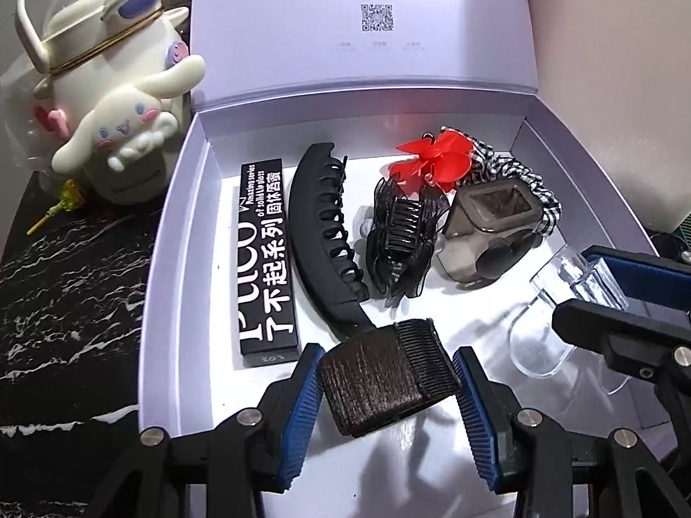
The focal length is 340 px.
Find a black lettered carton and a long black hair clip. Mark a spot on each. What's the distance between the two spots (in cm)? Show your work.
Black lettered carton: at (266, 267), depth ≈ 14.7 cm
Long black hair clip: at (321, 234), depth ≈ 16.2 cm
Difference across the image ≈ 2.8 cm
Depth difference = 16.2 − 14.7 = 1.5 cm
Distance = √(difference across the image² + depth difference²) = √(2.8² + 1.5²) = 3.2 cm
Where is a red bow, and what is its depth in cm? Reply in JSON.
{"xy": [432, 163], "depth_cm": 18.2}
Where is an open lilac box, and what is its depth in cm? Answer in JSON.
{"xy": [168, 245], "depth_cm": 11.6}
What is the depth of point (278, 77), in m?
0.16
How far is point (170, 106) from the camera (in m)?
0.14
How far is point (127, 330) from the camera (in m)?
0.14
